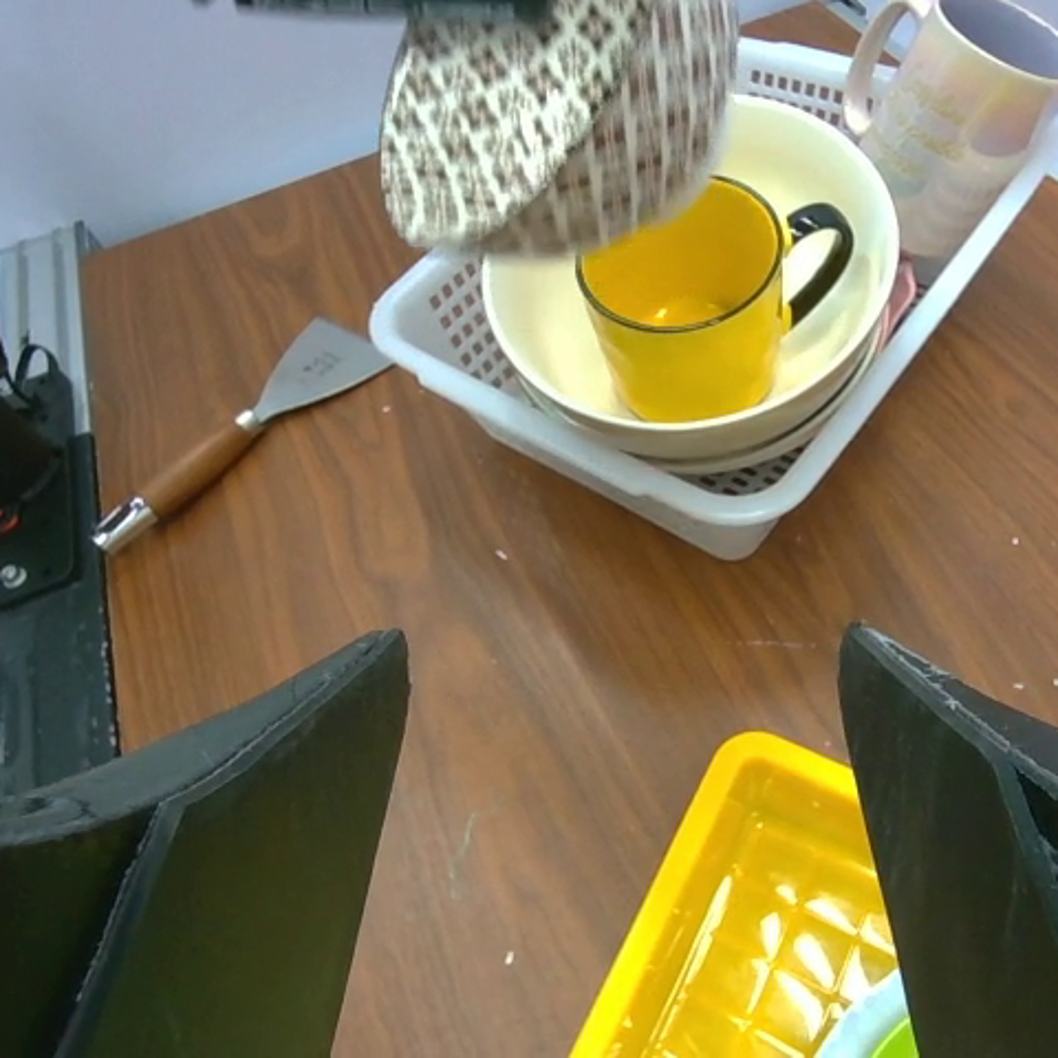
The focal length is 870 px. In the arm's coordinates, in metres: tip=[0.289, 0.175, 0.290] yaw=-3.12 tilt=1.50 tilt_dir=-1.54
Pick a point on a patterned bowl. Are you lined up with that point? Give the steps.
Patterned bowl: at (558, 133)
Spot straight below the gripper: (694, 951)
Offset right in the image ≈ -0.010 m
Offset up in the image ≈ 0.107 m
Image right, in the arm's axes = (cos(yaw), sin(yaw)) = (cos(-3.12), sin(-3.12)) = (-1.000, -0.022)
Image up, in the arm's axes = (-sin(yaw), cos(yaw)) = (0.022, -1.000)
Move = offset right × image right + offset up × image up = -0.010 × (-1.000, -0.022) + 0.107 × (0.022, -1.000) = (0.012, -0.107) m
Target = tip + move = (0.289, 0.175) + (0.012, -0.107) = (0.301, 0.068) m
Length of the move = √(0.012² + (-0.107)²) = 0.108 m
Lined up (within 0.02 m)? 0.108 ≥ 0.02, so no
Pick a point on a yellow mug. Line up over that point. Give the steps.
Yellow mug: at (706, 364)
Spot straight below the gripper: (694, 951)
Offset right in the image ≈ 0.020 m
Offset up in the image ≈ 0.204 m
Image right, in the arm's axes = (cos(yaw), sin(yaw)) = (cos(-3.12), sin(-3.12)) = (-1.000, -0.022)
Image up, in the arm's axes = (-sin(yaw), cos(yaw)) = (0.022, -1.000)
Move = offset right × image right + offset up × image up = 0.020 × (-1.000, -0.022) + 0.204 × (0.022, -1.000) = (-0.016, -0.204) m
Target = tip + move = (0.289, 0.175) + (-0.016, -0.204) = (0.273, -0.029) m
Length of the move = √((-0.016)² + (-0.204)²) = 0.205 m
Lined up already (within 0.02 m)? 0.205 ≥ 0.02, so no
